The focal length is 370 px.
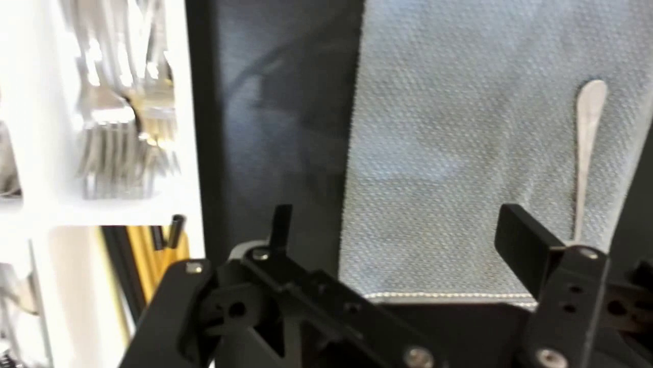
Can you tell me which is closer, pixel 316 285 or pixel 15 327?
pixel 316 285

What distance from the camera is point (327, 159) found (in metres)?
0.269

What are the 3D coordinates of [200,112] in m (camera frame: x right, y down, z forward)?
(-0.087, -0.049, 0.256)

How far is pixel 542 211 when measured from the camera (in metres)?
0.277

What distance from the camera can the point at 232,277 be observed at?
0.113 metres

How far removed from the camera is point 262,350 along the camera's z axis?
0.954 ft

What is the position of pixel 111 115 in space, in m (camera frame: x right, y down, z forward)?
(-0.144, -0.046, 0.249)

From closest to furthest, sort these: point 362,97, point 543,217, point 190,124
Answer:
point 190,124 < point 362,97 < point 543,217

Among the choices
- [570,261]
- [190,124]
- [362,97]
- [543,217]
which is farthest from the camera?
[543,217]

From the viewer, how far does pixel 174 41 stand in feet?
0.723

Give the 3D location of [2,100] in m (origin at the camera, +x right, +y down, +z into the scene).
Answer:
(-0.200, -0.051, 0.229)

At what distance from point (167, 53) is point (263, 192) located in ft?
0.365

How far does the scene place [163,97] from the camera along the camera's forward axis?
24.8cm

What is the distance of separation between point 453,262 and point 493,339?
0.208 m

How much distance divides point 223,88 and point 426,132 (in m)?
0.142

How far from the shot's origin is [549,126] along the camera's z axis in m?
0.261

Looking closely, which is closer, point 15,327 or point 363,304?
point 363,304

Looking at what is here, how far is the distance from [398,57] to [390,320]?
202 mm

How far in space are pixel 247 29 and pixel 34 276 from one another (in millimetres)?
210

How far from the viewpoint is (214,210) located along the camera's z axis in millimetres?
273

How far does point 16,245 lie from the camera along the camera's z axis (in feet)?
0.808

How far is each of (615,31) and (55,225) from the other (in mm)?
378

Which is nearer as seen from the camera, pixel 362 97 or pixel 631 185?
pixel 362 97
